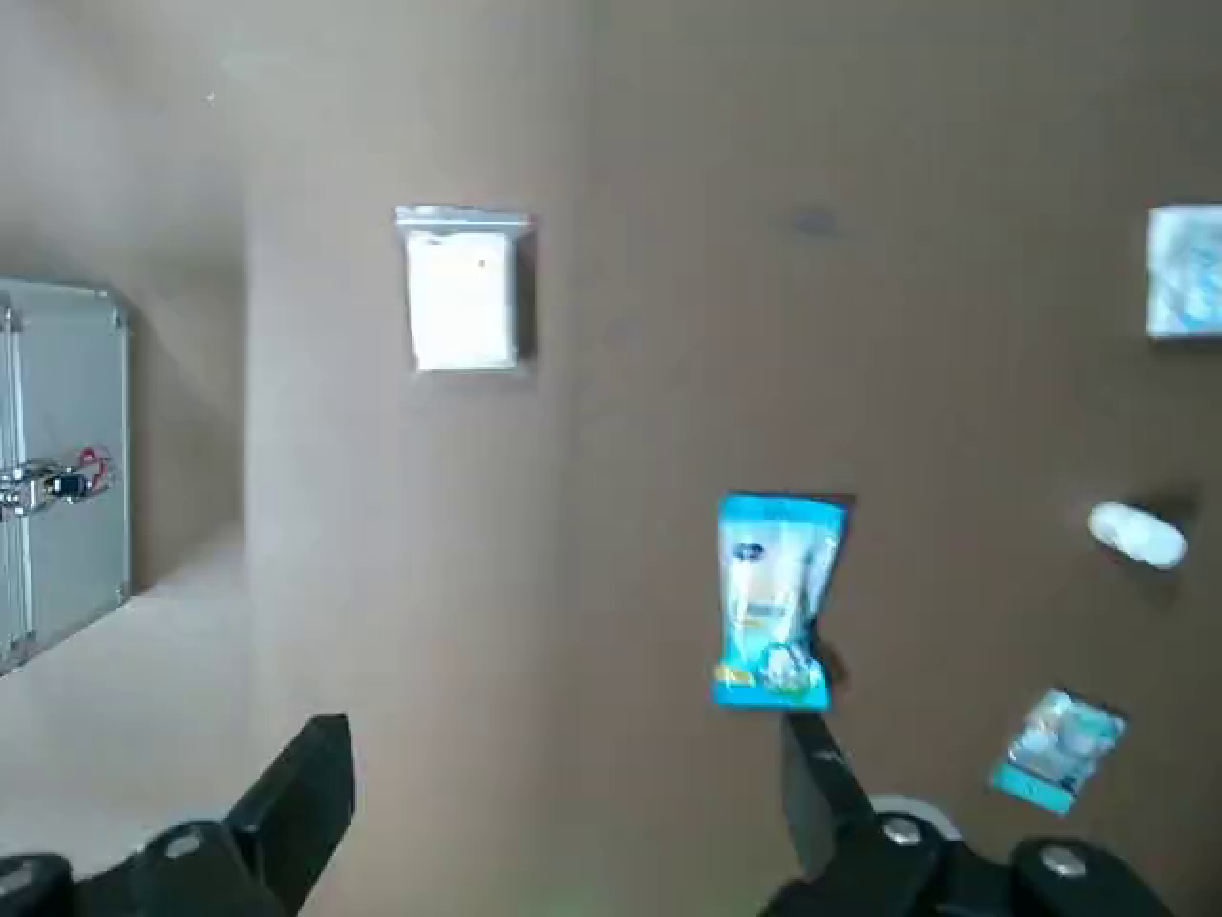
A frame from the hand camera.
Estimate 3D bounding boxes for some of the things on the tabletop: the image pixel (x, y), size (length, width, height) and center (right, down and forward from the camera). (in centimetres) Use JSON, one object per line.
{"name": "white oval object", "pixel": [1140, 535], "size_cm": [3.4, 3.1, 6.3], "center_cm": [38.9, 5.5, 54.4]}
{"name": "white packet", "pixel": [466, 306], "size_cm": [11.8, 9.7, 2.3], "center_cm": [-10.8, -12.3, 53.9]}

